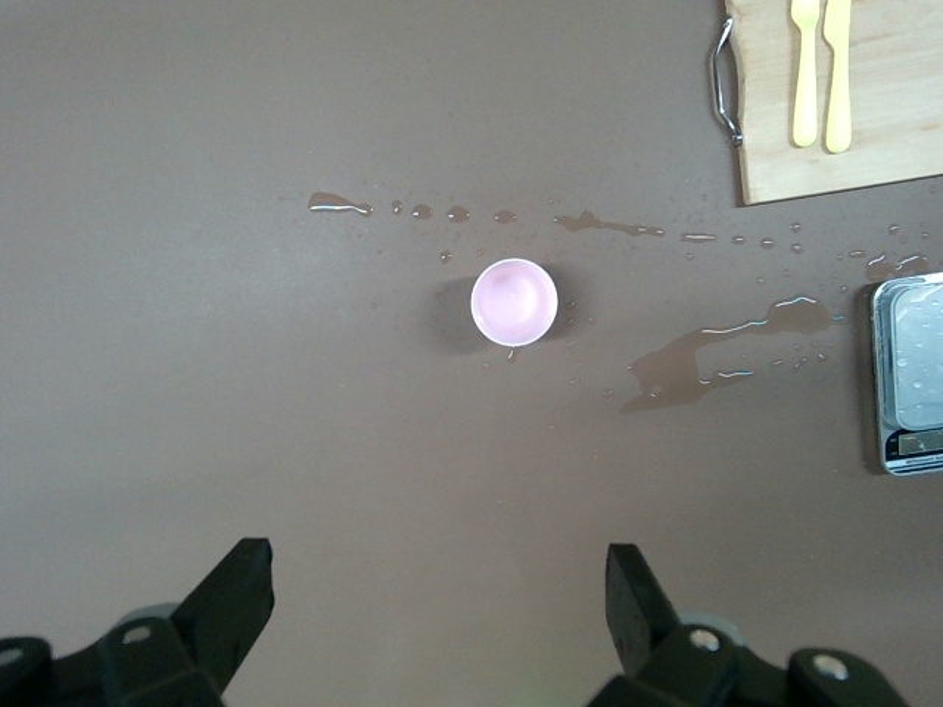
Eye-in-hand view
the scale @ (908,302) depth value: 21 inches
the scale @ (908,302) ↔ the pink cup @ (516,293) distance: 15 inches
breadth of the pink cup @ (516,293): 3 inches
